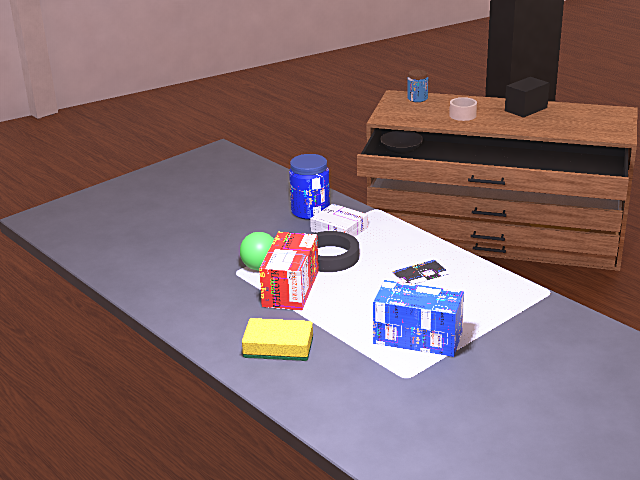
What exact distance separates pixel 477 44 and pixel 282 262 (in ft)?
13.55

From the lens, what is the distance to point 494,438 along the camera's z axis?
1.36 m

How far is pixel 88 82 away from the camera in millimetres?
4882

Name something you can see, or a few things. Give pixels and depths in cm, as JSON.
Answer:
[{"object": "jar", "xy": [309, 185], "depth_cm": 187.9}, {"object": "box", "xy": [289, 271], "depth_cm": 161.2}]

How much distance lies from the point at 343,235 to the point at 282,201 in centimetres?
22.4

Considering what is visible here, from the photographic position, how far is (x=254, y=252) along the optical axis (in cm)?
172.0

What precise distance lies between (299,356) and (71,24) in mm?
3592

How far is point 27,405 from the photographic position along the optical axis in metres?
2.88

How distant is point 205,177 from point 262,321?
606mm

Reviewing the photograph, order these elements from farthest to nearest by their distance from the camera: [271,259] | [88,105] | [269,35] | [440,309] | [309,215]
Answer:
1. [269,35]
2. [88,105]
3. [309,215]
4. [271,259]
5. [440,309]

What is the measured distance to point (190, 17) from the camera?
16.419 feet

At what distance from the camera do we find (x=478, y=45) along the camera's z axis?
18.024ft

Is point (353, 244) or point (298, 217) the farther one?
point (298, 217)

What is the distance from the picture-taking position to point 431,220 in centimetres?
341.3

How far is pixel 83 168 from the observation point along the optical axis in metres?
4.26

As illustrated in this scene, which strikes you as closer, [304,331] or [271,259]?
[304,331]

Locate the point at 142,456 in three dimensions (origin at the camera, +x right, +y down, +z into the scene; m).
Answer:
(-0.469, 0.572, 2.673)

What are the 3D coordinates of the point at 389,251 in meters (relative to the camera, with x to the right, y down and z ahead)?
(0.124, 0.021, 1.805)
